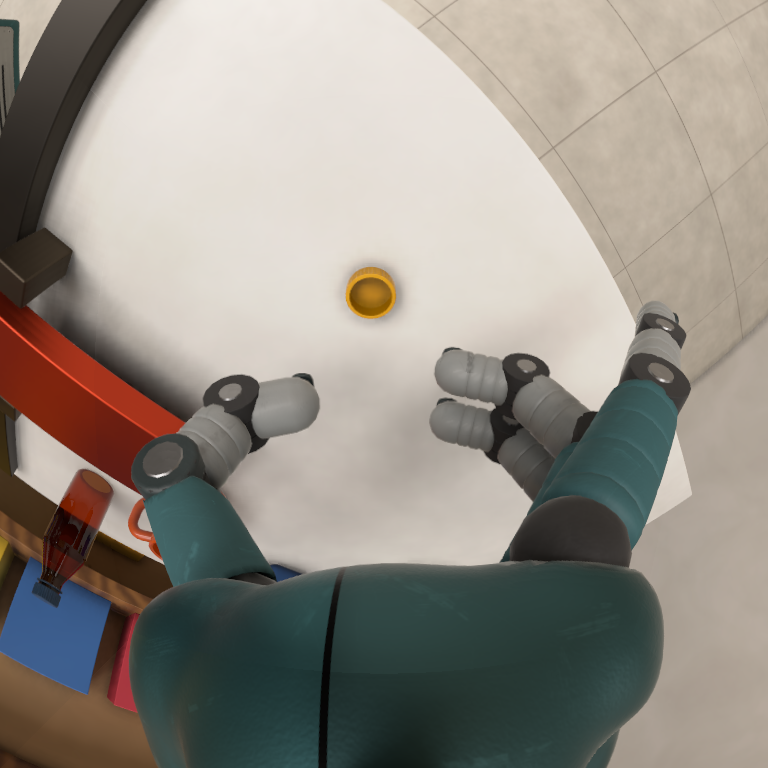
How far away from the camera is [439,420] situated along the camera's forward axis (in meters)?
0.131

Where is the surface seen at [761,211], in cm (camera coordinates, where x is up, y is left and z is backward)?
(71.6, -156.6, -82.2)

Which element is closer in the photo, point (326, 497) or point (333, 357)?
point (333, 357)

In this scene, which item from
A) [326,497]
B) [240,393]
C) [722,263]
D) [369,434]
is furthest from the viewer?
[722,263]

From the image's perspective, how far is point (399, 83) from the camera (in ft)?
0.449

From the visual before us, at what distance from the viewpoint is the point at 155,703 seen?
0.096ft

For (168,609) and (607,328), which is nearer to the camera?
(168,609)

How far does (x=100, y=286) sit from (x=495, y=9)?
110.8 centimetres

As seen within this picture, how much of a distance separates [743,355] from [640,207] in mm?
1044

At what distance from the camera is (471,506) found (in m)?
0.352

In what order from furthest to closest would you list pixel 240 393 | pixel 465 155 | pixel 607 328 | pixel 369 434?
pixel 369 434 → pixel 607 328 → pixel 465 155 → pixel 240 393

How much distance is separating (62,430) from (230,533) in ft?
0.783

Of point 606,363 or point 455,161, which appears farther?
point 606,363

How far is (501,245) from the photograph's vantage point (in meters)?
0.191

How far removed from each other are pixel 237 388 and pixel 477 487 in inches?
10.69

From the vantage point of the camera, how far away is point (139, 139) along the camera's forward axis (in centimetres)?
14.1

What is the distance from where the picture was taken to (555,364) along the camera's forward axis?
0.244 meters

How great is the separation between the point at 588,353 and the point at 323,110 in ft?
0.754

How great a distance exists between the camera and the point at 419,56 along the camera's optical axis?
0.418 feet

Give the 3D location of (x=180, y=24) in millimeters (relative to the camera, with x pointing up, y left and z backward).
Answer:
(185, 105, -103)

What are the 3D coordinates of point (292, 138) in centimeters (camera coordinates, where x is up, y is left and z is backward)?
(12.3, 4.6, -15.3)

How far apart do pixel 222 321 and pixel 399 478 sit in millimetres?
197

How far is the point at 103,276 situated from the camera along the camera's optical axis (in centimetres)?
19.0
